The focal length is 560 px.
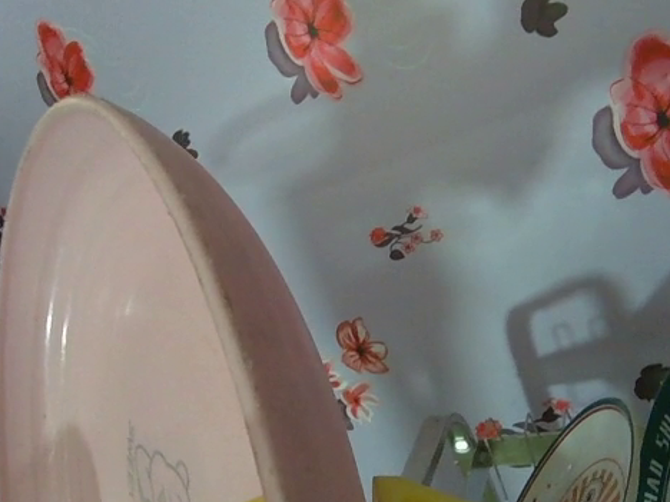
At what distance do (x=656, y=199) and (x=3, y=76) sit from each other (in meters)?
0.682

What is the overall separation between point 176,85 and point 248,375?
55.3 centimetres

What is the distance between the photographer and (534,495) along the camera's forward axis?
1.257 ft

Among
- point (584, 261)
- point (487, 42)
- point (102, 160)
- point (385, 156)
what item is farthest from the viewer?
point (385, 156)

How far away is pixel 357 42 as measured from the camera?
0.479 m

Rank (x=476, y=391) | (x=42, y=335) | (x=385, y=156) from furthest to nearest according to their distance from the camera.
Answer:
(x=476, y=391)
(x=385, y=156)
(x=42, y=335)

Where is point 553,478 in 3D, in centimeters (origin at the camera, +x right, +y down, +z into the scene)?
(15.1, 15.8, 37.3)

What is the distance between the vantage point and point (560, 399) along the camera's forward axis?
52.0cm

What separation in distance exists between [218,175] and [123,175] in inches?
17.97

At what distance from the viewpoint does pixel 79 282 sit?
17.3 centimetres

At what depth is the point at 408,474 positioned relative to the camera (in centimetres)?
36.9

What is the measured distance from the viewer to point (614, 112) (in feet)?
1.377

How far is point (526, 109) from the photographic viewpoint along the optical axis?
444mm

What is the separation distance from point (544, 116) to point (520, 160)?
39 millimetres

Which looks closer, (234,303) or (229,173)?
(234,303)

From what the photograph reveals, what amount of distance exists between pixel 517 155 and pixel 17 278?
15.13 inches

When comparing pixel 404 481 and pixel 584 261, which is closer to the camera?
pixel 404 481

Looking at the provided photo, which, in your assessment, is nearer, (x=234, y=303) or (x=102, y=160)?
(x=234, y=303)

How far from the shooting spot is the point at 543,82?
0.432 meters

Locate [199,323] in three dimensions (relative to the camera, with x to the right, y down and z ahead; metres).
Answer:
(-0.032, 0.017, 0.131)

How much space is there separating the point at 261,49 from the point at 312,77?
5.5 cm

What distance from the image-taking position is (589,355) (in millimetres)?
495

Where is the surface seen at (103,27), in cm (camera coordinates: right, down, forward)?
(-23.2, -22.3, 57.3)
